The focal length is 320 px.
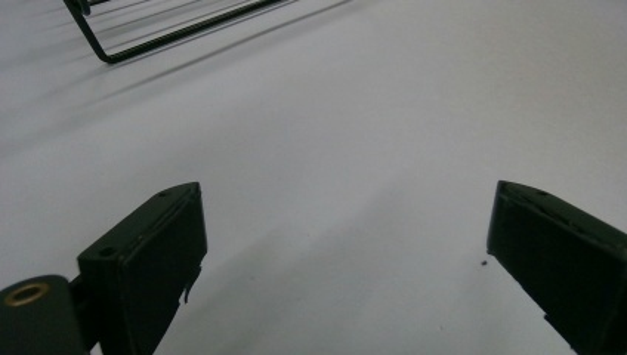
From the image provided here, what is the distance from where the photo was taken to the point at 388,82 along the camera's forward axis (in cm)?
19.2

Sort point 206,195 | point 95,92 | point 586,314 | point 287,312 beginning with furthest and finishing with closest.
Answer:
point 95,92, point 206,195, point 287,312, point 586,314

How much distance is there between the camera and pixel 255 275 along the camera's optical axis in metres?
0.124

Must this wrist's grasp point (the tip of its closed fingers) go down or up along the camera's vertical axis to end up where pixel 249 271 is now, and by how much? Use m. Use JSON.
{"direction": "down", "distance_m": 0.029}

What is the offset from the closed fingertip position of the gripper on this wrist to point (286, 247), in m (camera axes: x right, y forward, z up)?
(-0.021, 0.017, -0.021)

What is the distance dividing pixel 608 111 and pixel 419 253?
162 mm

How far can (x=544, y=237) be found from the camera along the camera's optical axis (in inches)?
2.84

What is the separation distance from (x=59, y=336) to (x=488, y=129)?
0.193 m

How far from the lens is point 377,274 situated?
0.419 feet

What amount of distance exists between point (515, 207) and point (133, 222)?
0.091 metres

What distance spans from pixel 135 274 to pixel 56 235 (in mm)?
94

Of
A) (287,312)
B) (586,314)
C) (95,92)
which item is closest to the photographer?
(586,314)

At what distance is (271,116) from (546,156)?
147 mm

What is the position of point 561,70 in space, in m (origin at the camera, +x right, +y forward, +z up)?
(0.164, 0.211, 0.071)

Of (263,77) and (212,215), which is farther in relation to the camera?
(263,77)

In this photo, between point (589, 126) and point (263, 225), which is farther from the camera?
point (589, 126)

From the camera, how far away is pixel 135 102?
0.168 m

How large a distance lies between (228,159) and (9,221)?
90 millimetres

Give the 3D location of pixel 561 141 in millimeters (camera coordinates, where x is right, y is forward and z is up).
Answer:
(136, 175, 20)

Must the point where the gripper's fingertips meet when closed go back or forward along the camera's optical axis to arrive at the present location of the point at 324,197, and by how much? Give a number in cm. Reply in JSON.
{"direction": "forward", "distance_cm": 3.2}

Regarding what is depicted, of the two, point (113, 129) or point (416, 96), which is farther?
point (416, 96)

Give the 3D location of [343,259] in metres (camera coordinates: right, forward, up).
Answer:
(0.012, 0.130, -0.033)

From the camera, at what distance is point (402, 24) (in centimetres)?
22.8

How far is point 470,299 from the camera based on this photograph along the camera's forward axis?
0.409 ft

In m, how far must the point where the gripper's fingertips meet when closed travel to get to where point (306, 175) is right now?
0.041

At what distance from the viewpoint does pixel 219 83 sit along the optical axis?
18.0 cm

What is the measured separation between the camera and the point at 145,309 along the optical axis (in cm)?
6.4
